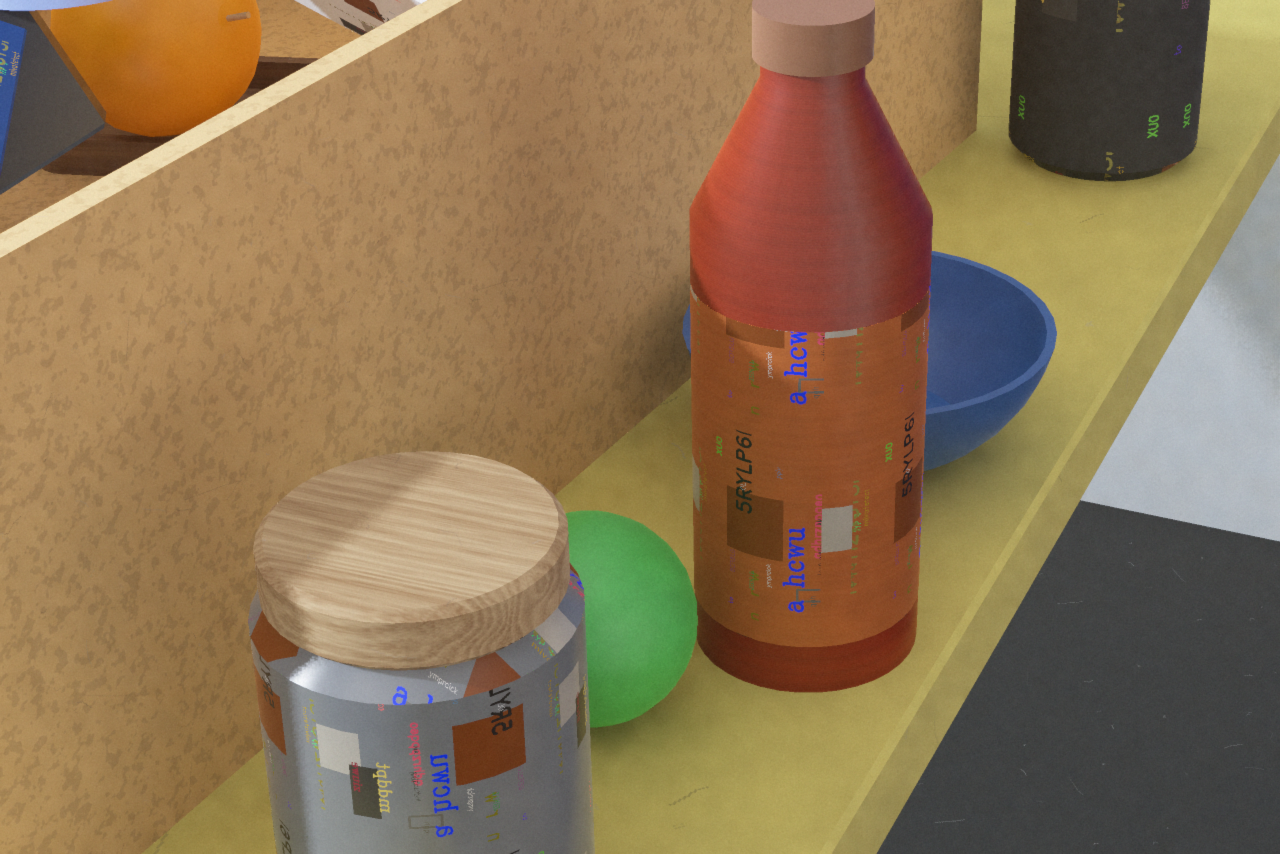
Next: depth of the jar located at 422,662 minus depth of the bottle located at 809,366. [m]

-0.117

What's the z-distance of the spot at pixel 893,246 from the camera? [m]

0.609

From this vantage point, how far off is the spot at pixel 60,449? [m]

0.552

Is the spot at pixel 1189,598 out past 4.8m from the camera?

no

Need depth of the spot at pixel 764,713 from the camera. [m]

0.660

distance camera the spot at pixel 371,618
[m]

0.496

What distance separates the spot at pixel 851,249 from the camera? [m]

0.604

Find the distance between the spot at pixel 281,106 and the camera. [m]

0.593

